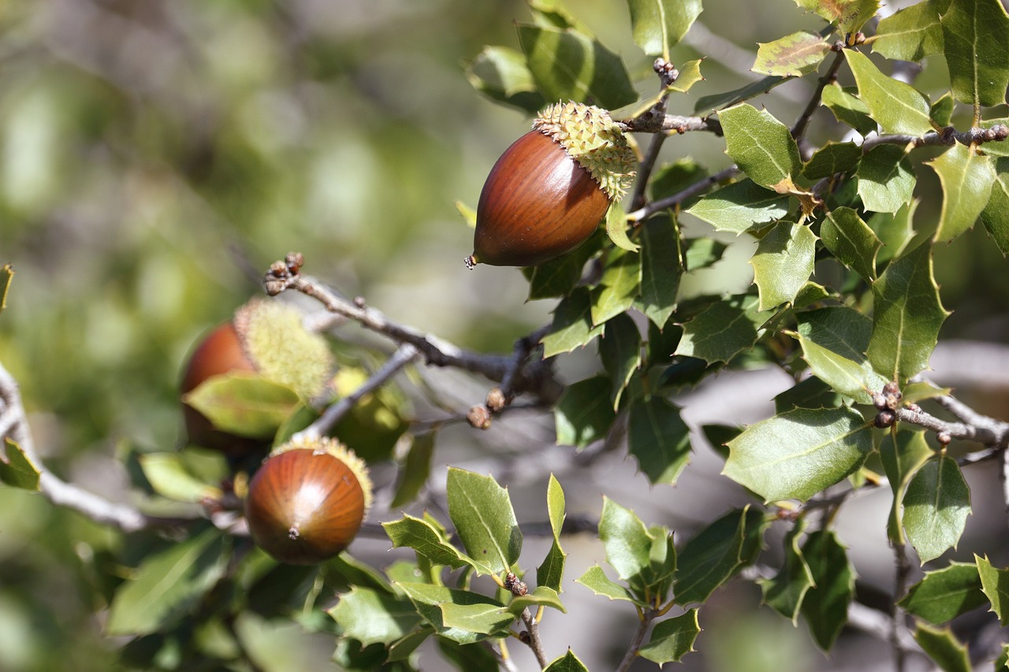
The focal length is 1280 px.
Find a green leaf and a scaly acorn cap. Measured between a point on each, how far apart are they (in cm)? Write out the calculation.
Green leaf: at (799, 452), depth ~ 16.3 cm
Scaly acorn cap: at (284, 346), depth ~ 23.0 cm
Gap in the image plane ~ 7.8 cm
Depth gap = 23.0 - 16.3 = 6.7 cm
Total distance = sqrt(gap in the image plane**2 + depth gap**2) = sqrt(7.8**2 + 6.7**2) = 10.3 cm
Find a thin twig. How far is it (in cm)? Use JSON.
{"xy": [359, 394], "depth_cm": 20.2}
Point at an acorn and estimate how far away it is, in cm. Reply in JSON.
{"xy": [552, 187], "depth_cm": 17.2}
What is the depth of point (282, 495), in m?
0.185
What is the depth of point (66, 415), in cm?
29.9
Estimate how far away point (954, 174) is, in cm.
15.9
